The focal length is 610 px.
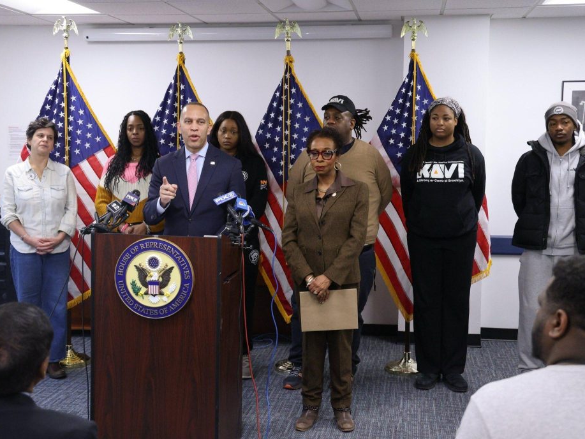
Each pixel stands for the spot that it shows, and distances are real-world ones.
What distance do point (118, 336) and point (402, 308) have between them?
8.19ft

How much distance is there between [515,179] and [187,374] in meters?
2.55

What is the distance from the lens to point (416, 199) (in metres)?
3.95

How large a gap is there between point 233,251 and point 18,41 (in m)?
3.92

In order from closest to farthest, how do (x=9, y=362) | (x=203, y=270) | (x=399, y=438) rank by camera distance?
(x=9, y=362)
(x=203, y=270)
(x=399, y=438)

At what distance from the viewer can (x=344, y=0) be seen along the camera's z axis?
4.54 m

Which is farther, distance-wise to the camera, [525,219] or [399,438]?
[525,219]

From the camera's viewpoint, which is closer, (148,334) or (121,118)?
(148,334)

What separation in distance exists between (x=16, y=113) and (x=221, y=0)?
242 cm

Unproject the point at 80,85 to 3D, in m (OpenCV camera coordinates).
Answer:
(-1.95, -1.23, 5.61)

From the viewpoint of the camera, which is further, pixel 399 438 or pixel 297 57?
pixel 297 57

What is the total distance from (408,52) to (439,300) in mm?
2116

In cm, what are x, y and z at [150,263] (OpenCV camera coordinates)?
(-60, 19, 258)

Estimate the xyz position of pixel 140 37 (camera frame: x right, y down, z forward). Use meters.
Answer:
(-1.35, -1.61, 5.42)

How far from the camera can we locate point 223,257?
2.64 m

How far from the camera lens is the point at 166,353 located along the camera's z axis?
264 centimetres

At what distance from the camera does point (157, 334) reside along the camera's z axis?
104 inches

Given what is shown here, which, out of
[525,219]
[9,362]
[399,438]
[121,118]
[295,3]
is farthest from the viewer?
[121,118]

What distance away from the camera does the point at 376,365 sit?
456 cm

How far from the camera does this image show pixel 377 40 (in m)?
5.24

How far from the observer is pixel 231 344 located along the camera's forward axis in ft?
9.59

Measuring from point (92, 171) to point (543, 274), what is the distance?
334cm

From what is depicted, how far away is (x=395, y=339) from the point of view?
17.4 feet
